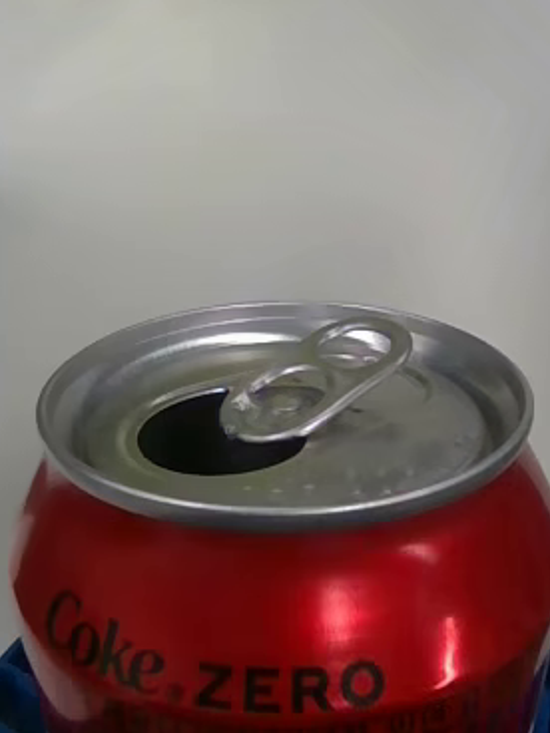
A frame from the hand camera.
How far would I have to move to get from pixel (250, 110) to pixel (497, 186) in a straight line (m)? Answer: 0.129 metres
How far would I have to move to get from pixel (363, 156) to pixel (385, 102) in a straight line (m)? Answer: 0.034 metres
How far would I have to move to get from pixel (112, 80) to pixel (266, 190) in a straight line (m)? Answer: 0.097 metres
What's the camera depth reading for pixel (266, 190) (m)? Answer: 0.378 metres
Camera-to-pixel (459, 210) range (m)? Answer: 0.381 metres
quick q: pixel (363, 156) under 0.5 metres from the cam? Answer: Yes
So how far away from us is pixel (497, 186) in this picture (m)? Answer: 0.386 metres
